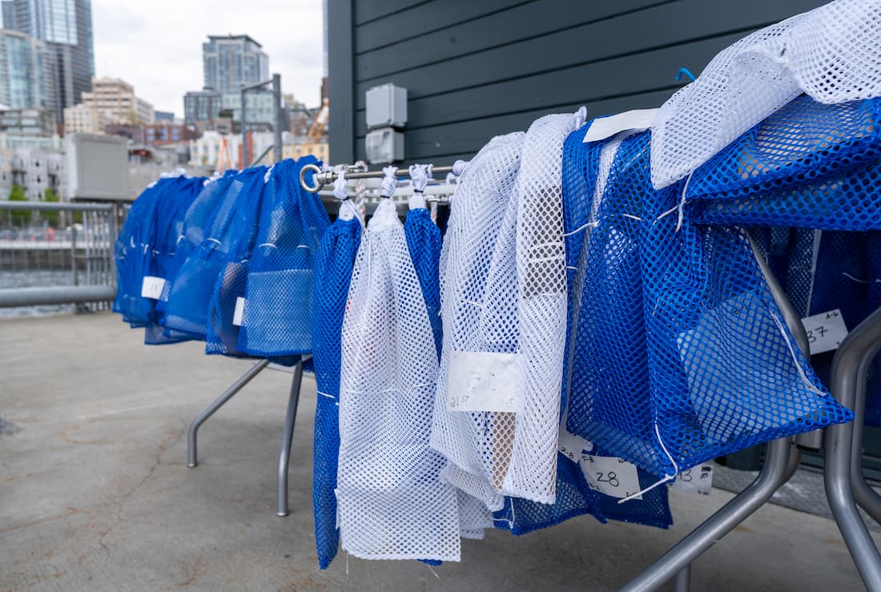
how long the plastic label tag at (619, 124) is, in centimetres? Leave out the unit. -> 9.5
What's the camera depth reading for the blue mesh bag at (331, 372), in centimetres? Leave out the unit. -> 120.1
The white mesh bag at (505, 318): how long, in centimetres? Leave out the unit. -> 47.7
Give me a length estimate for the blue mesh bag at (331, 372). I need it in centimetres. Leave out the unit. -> 57.6
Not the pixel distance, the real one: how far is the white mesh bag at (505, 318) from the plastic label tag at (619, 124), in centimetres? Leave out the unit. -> 27.8
